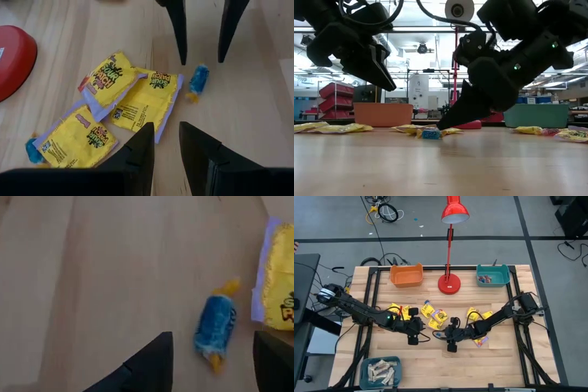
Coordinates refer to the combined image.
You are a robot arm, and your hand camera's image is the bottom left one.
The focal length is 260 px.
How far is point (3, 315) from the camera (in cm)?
13.7
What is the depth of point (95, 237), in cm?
16.8
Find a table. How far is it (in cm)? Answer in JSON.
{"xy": [45, 272], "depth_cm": 15.3}
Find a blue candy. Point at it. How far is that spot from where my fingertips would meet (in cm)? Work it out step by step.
Where the fingertips would meet: pixel (208, 341), depth ≈ 10.9 cm
Blue candy: pixel (216, 325), depth ≈ 12.0 cm
Ahead = object depth - fingertip depth = 12.0 - 10.9 = 1.1 cm
Right of the fingertips ≈ 0.5 cm
Down from the fingertips ≈ -0.5 cm
Straight-line distance = √(ahead² + right² + down²) = √(1.1² + 0.5² + (-0.5)²) = 1.3 cm
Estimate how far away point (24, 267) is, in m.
0.155
